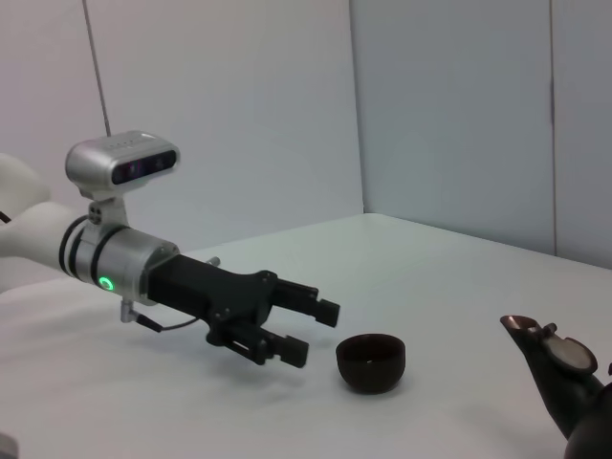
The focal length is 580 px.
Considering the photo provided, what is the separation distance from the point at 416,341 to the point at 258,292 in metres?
0.146

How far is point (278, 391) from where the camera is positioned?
1.433 feet

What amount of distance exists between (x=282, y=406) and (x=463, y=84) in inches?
20.08

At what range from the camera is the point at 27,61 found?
0.726m

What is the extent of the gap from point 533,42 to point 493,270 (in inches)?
10.10

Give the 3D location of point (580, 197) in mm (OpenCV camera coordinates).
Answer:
(295, -37, 642)

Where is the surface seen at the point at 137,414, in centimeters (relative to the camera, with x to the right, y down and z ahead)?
(-12.7, 13.4, 42.5)

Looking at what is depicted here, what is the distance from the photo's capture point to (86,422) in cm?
42.2

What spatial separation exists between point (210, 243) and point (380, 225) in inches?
10.45

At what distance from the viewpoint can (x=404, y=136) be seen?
878mm

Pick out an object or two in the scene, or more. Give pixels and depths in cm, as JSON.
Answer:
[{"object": "teacup", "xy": [371, 361], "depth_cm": 44.4}]

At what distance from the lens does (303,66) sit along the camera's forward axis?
0.898 metres

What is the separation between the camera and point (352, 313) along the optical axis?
1.883ft

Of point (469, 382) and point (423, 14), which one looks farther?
point (423, 14)

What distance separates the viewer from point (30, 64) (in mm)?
728

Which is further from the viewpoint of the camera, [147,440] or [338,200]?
[338,200]

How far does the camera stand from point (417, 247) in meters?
0.777

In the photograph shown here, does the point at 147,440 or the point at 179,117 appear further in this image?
the point at 179,117
